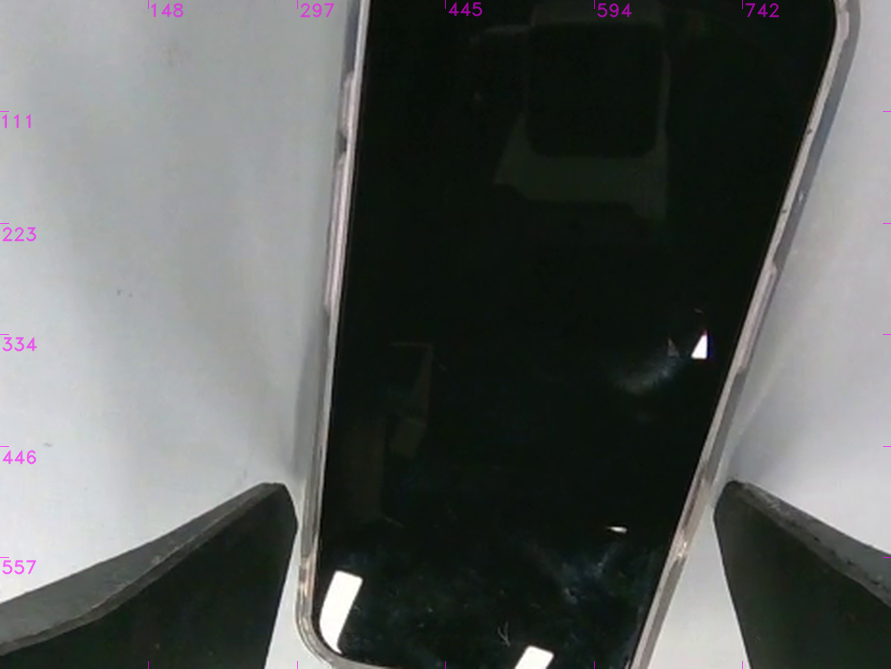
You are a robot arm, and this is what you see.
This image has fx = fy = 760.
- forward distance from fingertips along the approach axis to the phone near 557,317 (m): 0.017
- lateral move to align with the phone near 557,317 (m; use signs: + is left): -0.011
